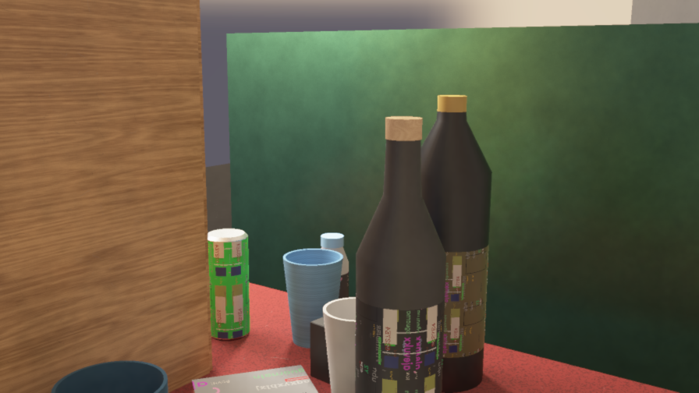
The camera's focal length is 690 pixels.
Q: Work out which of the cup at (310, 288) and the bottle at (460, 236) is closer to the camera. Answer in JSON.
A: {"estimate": "bottle"}
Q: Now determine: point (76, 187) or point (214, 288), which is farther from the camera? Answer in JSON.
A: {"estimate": "point (214, 288)"}
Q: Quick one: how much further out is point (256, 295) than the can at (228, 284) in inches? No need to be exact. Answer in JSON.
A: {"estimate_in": 7}
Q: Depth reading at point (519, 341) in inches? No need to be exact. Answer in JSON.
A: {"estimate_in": 42}
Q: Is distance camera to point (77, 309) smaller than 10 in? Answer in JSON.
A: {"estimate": false}
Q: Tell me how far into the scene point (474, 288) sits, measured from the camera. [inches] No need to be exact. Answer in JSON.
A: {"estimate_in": 28}
